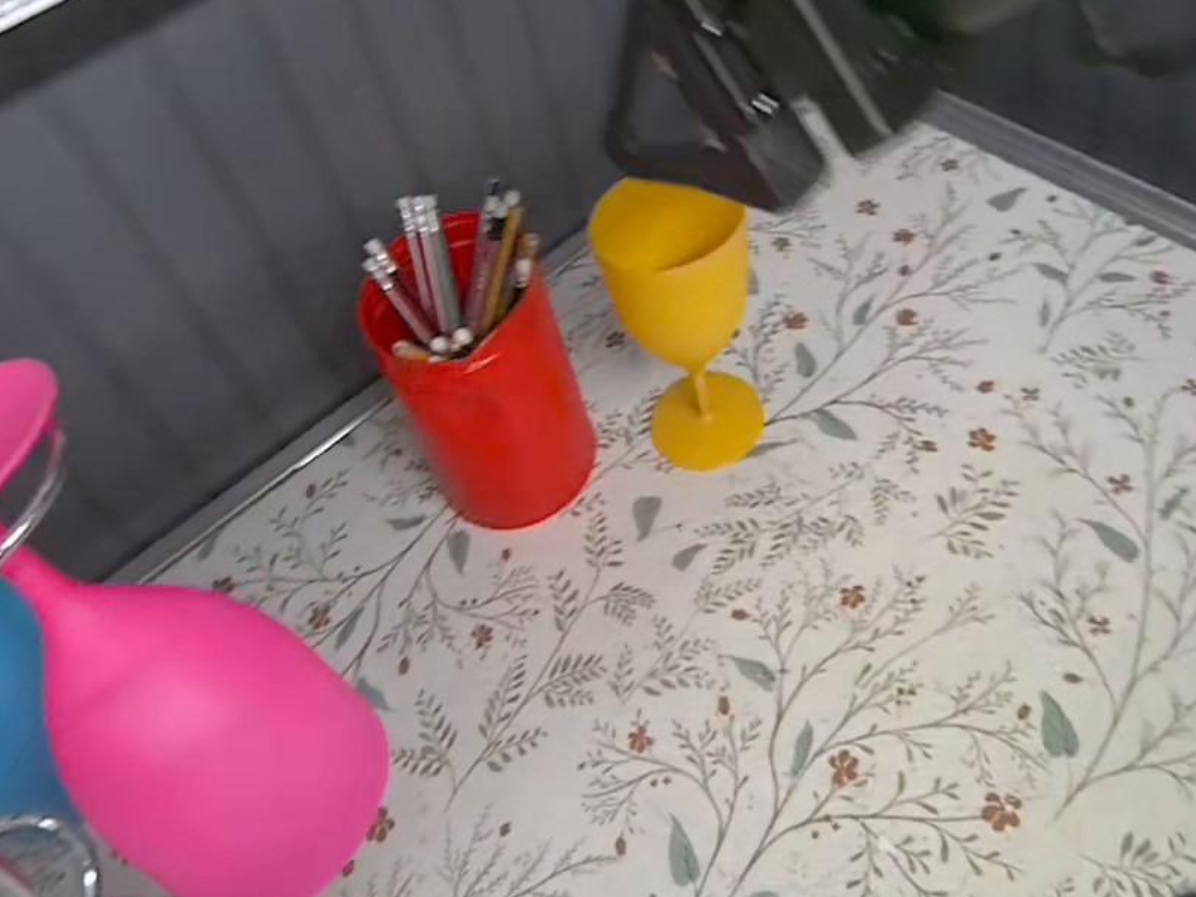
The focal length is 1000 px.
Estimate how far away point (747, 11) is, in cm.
24.0
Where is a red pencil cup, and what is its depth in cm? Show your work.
Pixel: (497, 411)
Edge pixels: (409, 415), (571, 363)
Span in pixels = √((571 - 409)² + (415 - 363)²) = 170 px
True span ≈ 9.5 cm
Distance = focal length · true span / span in pixels = 1000 · 9.5 / 170 = 55.9 cm
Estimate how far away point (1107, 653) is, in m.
0.519
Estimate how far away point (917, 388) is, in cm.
64.3
